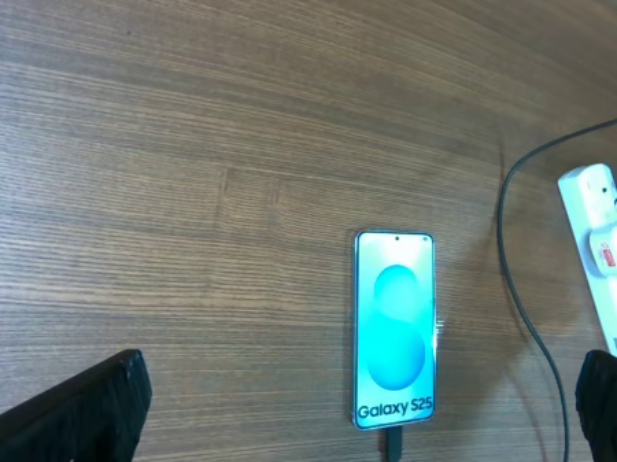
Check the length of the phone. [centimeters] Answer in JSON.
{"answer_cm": 14.5}
